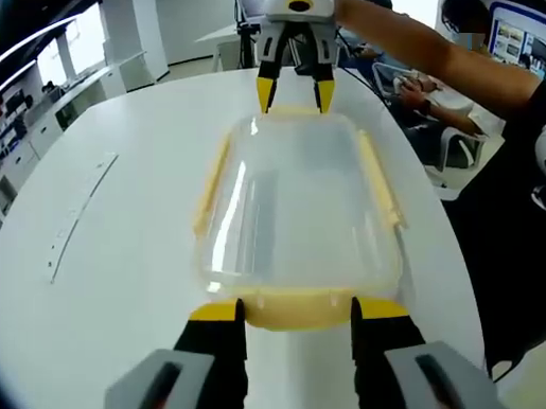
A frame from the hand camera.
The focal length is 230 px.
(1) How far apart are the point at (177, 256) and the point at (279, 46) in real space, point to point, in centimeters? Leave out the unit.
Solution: 27.3
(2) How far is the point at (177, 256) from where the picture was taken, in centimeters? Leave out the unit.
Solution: 23.1
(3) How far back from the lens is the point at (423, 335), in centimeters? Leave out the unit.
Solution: 14.7
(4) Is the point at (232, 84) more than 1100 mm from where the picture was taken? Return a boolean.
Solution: False
